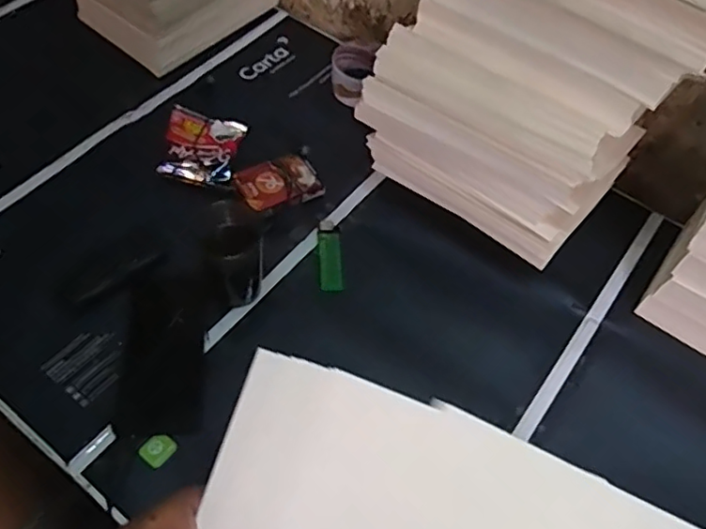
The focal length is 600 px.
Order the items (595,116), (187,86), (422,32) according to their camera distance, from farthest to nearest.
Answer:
(187,86), (422,32), (595,116)

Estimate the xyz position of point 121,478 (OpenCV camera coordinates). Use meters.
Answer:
(-0.199, 0.185, 0.520)

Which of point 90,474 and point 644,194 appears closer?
point 90,474

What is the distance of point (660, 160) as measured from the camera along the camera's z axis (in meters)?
0.679

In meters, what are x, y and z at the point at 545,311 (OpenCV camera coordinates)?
(0.199, 0.049, 0.623)

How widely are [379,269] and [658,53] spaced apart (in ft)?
1.043

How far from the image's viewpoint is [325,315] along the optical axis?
2.001 ft

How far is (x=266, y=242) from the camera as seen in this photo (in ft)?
2.120

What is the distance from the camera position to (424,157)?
60.5 cm

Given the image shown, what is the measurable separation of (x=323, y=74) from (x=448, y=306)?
1.204 feet

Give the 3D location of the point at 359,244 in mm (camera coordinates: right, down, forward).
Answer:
(7, -22, 654)

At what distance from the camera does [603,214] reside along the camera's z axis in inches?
27.69

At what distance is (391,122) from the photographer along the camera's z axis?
0.601 metres

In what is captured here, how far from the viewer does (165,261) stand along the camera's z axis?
2.021 feet

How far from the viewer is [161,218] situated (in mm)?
663

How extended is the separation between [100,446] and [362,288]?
284mm

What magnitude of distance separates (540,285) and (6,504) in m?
0.875

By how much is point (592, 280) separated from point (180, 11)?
592mm

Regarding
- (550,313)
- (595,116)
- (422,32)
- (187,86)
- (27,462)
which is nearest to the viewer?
(595,116)

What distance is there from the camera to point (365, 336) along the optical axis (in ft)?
1.976

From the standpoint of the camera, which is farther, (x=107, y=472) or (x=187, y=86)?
(x=187, y=86)

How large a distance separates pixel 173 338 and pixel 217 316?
0.047 m
